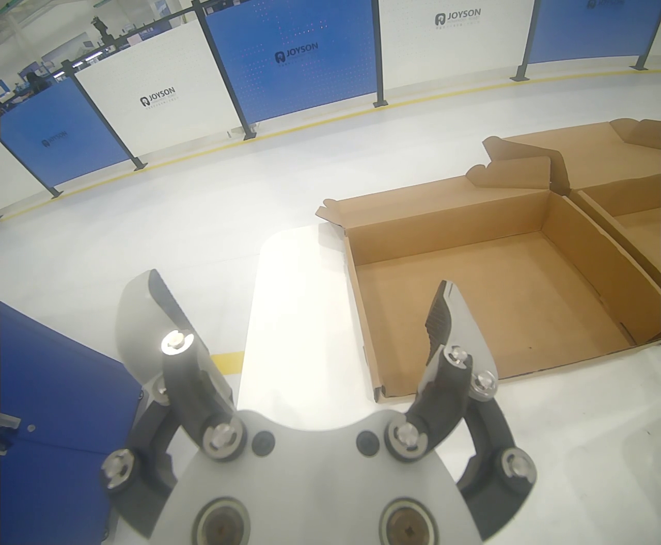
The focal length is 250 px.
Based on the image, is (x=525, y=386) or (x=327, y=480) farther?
(x=525, y=386)

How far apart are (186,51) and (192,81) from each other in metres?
0.258

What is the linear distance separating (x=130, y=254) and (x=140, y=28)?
2.013 meters

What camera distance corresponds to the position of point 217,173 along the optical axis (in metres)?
2.385

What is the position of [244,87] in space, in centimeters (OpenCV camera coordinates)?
(-77.5, -185.2, 239.9)

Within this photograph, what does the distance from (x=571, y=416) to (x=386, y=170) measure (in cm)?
184.9

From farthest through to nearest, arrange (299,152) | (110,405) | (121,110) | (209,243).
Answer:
(121,110) → (299,152) → (209,243) → (110,405)

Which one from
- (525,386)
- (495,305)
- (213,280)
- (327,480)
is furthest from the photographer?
(213,280)

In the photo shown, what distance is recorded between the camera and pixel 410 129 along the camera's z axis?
214.7cm

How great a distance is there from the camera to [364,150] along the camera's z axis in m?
2.070

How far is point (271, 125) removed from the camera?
9.151 ft

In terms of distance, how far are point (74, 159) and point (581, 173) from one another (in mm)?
4484

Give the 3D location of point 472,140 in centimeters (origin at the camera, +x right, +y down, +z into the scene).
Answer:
(116.4, -101.6, 184.7)

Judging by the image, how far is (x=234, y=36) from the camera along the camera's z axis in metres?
2.049

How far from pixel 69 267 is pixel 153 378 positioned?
271.5 centimetres

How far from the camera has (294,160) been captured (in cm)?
221.1

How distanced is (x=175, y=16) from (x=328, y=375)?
3.082 meters

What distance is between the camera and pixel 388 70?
233.9 centimetres

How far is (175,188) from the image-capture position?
2.373 metres

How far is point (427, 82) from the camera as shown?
2456 mm

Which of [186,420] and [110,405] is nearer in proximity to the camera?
[186,420]

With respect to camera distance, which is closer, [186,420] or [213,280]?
[186,420]

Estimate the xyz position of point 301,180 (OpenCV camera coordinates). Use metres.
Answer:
(-0.156, -0.739, 1.981)
